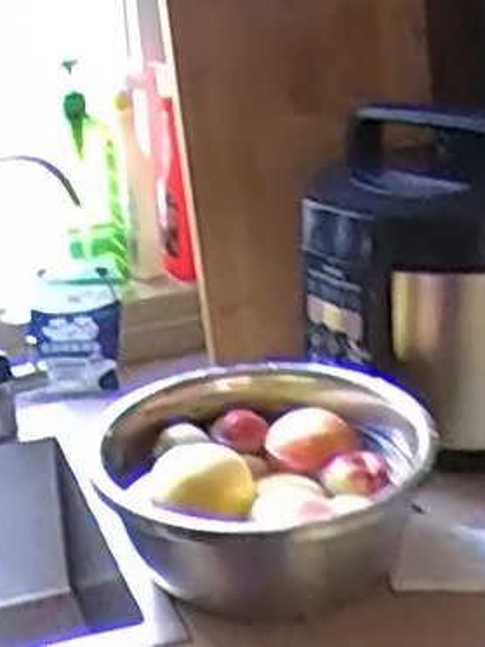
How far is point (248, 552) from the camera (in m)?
0.824
